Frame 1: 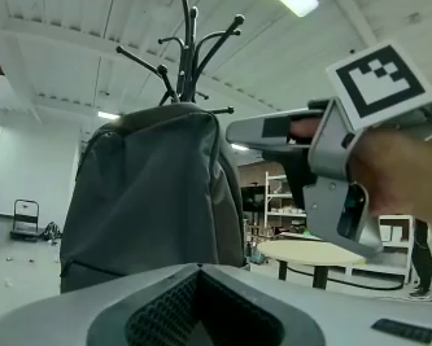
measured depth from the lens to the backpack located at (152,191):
0.252 metres
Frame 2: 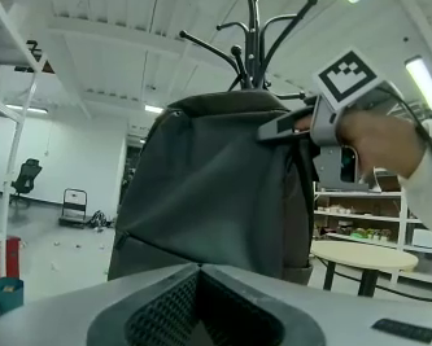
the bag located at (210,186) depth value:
0.264 metres
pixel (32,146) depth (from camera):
3.340 metres
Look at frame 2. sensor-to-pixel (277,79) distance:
2.610 metres
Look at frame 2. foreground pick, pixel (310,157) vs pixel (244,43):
pixel (310,157)
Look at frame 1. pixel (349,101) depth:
0.127 metres
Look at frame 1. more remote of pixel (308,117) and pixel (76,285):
pixel (76,285)
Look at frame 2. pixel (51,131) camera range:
3.519 metres
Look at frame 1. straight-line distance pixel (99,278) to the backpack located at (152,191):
0.146 metres
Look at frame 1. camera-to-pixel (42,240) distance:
2.926 metres
